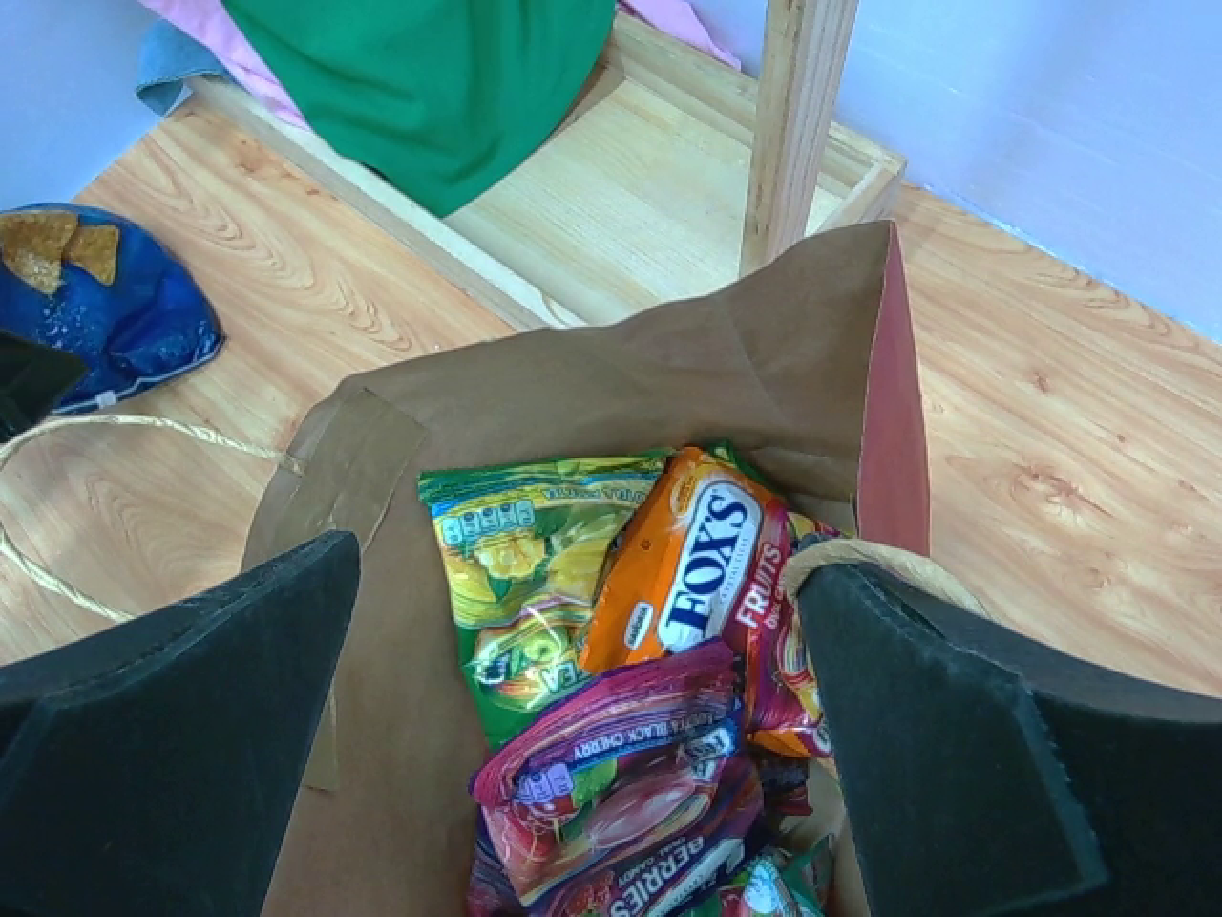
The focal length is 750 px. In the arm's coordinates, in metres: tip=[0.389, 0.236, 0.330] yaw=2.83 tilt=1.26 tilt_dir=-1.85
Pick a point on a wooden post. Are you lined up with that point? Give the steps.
Wooden post: pixel (808, 29)
Spot straight below the gripper: (628, 662)
Gap right in the image ≈ 0.081 m
Gap up in the image ≈ 0.226 m
Image right, in the arm's axes = (cos(yaw), sin(yaw)) = (cos(2.83), sin(2.83)) = (-0.952, 0.307)
Image up, in the arm's axes = (-sin(yaw), cos(yaw)) = (-0.307, -0.952)
Move = gap right * image right + gap up * image up = 0.081 * (-0.952, 0.307) + 0.226 * (-0.307, -0.952) = (-0.146, -0.190) m
Target = tip + move = (0.389, 0.236) + (-0.146, -0.190) = (0.243, 0.046) m
Length of the move = sqrt((-0.146)^2 + (-0.190)^2) = 0.240 m
Lined up (within 0.02 m)? 0.240 >= 0.02, so no
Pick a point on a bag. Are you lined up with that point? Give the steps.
Bag: pixel (732, 367)
Spot straight below the gripper: (628, 662)
Gap right in the image ≈ 0.046 m
Gap up in the image ≈ 0.104 m
Image right, in the arm's axes = (cos(yaw), sin(yaw)) = (cos(2.83), sin(2.83)) = (-0.952, 0.307)
Image up, in the arm's axes = (-sin(yaw), cos(yaw)) = (-0.307, -0.952)
Move = gap right * image right + gap up * image up = 0.046 * (-0.952, 0.307) + 0.104 * (-0.307, -0.952) = (-0.076, -0.085) m
Target = tip + move = (0.389, 0.236) + (-0.076, -0.085) = (0.313, 0.151) m
Length of the move = sqrt((-0.076)^2 + (-0.085)^2) = 0.114 m
Lined up (within 0.02 m)? 0.114 >= 0.02, so no
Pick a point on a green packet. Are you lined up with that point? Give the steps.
Green packet: pixel (527, 533)
Spot straight below the gripper: (628, 662)
Gap right in the image ≈ -0.043 m
Gap up in the image ≈ 0.055 m
Image right, in the arm's axes = (cos(yaw), sin(yaw)) = (cos(2.83), sin(2.83)) = (-0.952, 0.307)
Image up, in the arm's axes = (-sin(yaw), cos(yaw)) = (-0.307, -0.952)
Move = gap right * image right + gap up * image up = -0.043 * (-0.952, 0.307) + 0.055 * (-0.307, -0.952) = (0.024, -0.066) m
Target = tip + move = (0.389, 0.236) + (0.024, -0.066) = (0.413, 0.170) m
Length of the move = sqrt(0.024^2 + (-0.066)^2) = 0.070 m
Lined up (within 0.02 m)? 0.070 >= 0.02, so no
